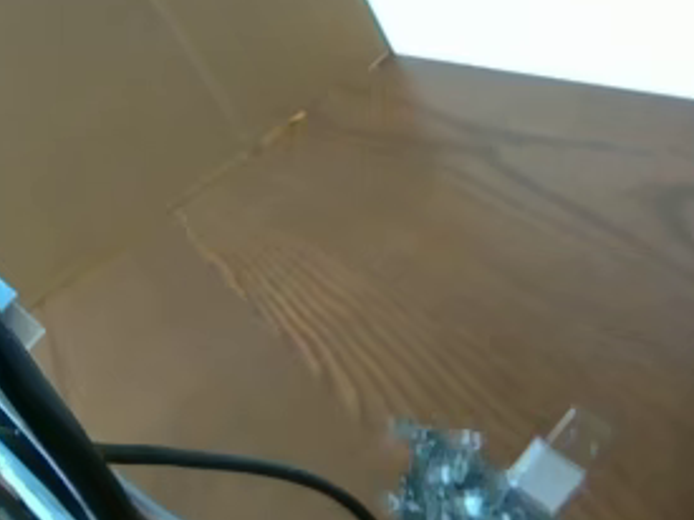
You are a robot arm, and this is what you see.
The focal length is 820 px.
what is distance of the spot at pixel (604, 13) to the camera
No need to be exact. 692 millimetres
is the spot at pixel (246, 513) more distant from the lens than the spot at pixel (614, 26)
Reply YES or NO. NO
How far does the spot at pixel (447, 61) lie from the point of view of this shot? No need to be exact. 951 millimetres
